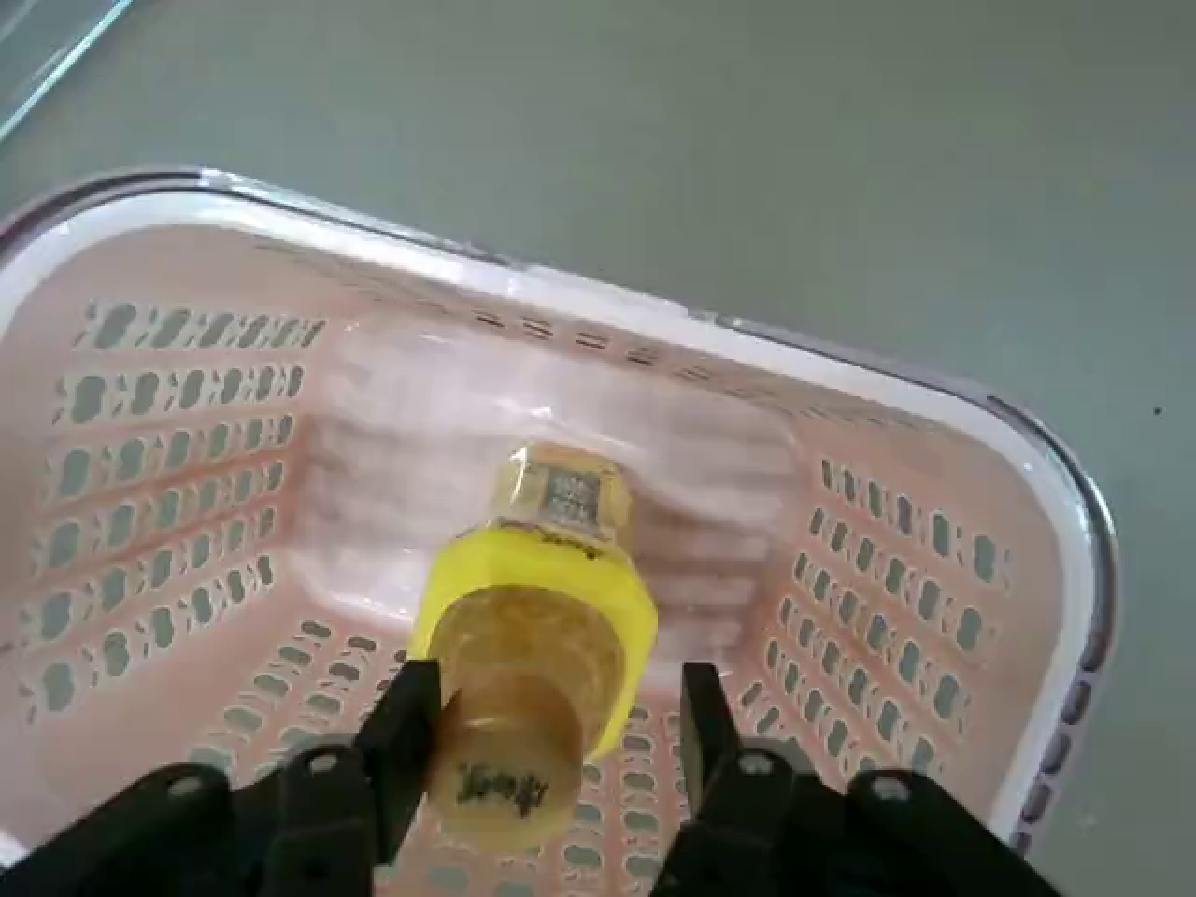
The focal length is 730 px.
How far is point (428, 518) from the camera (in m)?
0.35
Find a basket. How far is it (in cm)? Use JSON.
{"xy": [271, 391], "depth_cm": 29.8}
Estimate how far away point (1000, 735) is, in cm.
19.6
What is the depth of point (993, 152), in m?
0.33
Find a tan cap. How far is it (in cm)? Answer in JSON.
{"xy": [505, 783], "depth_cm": 13.4}
